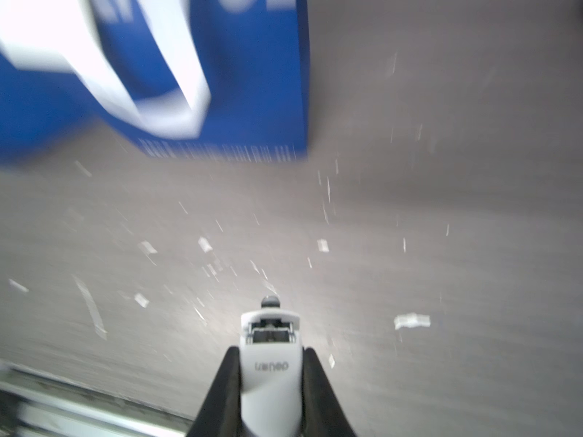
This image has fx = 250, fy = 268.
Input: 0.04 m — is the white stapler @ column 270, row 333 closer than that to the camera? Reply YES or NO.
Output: NO
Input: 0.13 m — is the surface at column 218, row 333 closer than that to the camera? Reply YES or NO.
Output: NO
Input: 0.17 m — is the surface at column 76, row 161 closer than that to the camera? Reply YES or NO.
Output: NO
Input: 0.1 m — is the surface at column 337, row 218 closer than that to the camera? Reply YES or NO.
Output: NO
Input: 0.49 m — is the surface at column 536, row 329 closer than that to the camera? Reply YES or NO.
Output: YES
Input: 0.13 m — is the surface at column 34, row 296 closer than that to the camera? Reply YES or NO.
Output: NO
